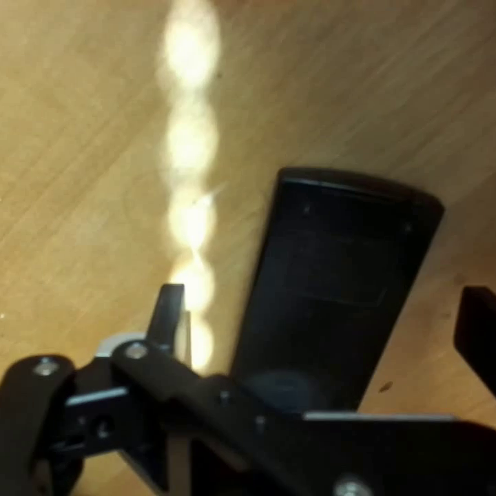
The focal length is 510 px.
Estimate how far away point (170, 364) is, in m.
0.11
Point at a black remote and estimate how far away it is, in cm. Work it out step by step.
Location: (330, 290)
Endpoints: (254, 275), (400, 311)
Apparent size = √((400 − 254)² + (311 − 275)²) = 150 px
Actual size ≈ 5.0 cm
Distance from the camera = focal length × actual size ÷ apparent size = 510 × 5.0 ÷ 150 = 17.0 cm
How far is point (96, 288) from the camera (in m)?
0.18
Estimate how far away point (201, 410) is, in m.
0.09
